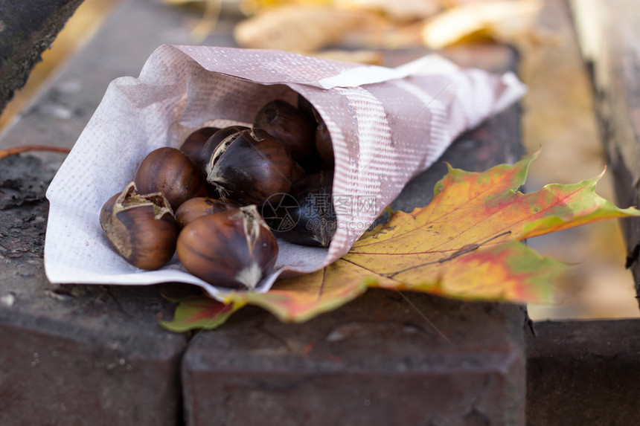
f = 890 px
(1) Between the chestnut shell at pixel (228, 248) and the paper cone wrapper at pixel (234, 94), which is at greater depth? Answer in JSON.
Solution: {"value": "paper cone wrapper"}
